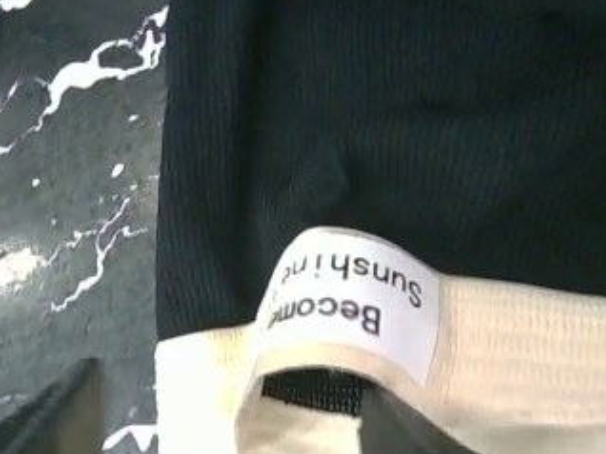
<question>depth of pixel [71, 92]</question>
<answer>Maybe 8.6 inches.</answer>
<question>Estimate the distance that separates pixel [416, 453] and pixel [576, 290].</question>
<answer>That's roughly 2.6 inches.</answer>
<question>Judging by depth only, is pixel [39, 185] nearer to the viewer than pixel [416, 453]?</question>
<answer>No.</answer>
